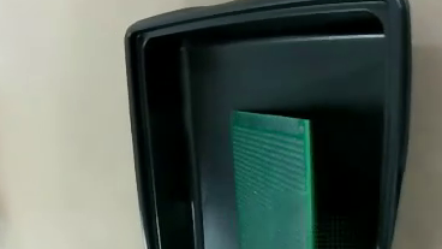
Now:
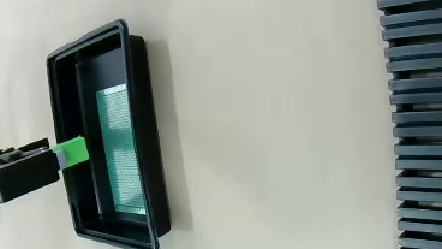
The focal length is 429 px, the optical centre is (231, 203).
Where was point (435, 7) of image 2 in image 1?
out of view
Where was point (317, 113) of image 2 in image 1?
out of view
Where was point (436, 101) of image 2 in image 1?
out of view
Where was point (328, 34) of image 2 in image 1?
out of view
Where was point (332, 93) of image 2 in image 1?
out of view
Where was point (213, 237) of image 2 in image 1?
out of view
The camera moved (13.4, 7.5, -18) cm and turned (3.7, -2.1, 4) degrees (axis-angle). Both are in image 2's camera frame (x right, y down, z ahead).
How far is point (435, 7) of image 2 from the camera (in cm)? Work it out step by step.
Same point in image 1: out of view, so can't triangulate
Depth by eye ≈ 17.0 cm
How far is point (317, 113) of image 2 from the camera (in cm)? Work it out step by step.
Same point in image 1: out of view, so can't triangulate
Depth by eye ≈ 24.8 cm
